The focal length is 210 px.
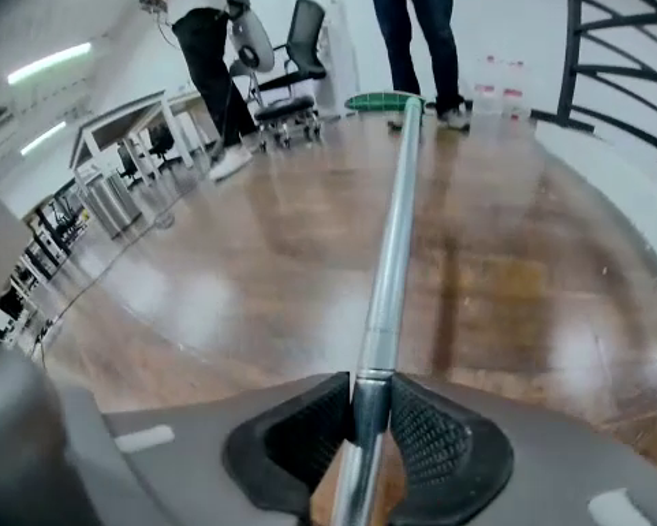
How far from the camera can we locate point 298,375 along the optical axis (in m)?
0.222

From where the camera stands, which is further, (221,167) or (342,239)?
(221,167)

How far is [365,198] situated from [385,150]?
0.371m

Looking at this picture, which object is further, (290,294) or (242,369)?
(290,294)

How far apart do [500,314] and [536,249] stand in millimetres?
165

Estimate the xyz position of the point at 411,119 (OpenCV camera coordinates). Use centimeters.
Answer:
(7.3, -13.9, 16.6)

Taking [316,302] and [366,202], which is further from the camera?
[366,202]

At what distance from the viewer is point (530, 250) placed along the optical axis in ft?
0.785

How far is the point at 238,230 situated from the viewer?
1.645 feet

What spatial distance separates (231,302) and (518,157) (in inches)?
36.77

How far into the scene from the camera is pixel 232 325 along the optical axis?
0.298 m

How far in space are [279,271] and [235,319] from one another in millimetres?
103

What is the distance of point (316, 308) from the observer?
0.280 m

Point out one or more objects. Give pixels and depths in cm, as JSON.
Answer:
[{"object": "metal handle", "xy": [392, 246], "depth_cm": 12.1}, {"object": "green end grip", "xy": [384, 104], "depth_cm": 25.2}]

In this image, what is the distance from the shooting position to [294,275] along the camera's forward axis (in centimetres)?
33.8

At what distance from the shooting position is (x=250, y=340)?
0.271 meters

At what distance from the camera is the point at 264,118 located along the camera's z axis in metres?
0.986

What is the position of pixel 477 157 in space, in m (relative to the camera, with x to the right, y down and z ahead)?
(0.466, -0.358, 0.527)
